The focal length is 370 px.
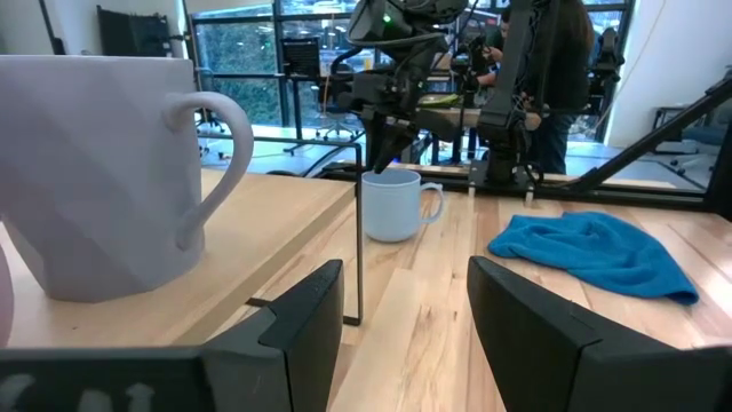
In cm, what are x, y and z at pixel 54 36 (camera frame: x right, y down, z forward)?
(-289.7, -160.1, 337.2)

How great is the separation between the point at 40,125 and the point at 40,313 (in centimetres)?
8.2

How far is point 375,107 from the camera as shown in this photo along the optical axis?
521 mm

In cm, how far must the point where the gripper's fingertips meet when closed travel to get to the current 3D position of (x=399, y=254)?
40.1

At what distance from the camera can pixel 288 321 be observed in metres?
0.068

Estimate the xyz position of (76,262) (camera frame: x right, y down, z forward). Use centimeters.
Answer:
(-12.2, 2.2, 15.3)

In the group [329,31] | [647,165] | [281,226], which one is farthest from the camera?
[329,31]

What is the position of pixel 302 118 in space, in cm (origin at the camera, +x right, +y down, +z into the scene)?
(-84.1, -115.3, 465.0)

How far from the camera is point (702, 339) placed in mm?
350

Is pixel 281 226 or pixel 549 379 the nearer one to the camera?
pixel 549 379

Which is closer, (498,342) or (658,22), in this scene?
(498,342)

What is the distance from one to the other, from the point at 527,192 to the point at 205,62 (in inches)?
199.70

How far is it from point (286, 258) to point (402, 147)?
36.1cm

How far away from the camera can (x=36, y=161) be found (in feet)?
0.428

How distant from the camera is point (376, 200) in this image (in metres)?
0.508

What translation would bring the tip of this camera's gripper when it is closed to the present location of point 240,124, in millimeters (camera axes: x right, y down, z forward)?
(-66, -56, 50)

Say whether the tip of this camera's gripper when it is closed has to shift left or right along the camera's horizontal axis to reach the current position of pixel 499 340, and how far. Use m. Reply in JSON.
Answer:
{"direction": "right", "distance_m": 0.020}

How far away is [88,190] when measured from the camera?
14.0cm

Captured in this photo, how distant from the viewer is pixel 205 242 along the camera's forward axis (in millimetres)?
215

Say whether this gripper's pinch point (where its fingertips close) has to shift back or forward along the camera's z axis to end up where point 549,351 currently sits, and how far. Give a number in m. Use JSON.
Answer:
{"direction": "back", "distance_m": 0.044}

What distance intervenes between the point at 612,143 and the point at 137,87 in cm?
490.3

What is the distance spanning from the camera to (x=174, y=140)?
16.0 cm

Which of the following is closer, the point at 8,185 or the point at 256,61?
the point at 8,185

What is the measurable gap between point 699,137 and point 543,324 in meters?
4.691

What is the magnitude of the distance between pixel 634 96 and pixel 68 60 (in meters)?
4.876

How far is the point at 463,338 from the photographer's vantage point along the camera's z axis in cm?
35.3

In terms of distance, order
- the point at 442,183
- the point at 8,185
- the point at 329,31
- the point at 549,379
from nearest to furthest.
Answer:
1. the point at 549,379
2. the point at 8,185
3. the point at 442,183
4. the point at 329,31
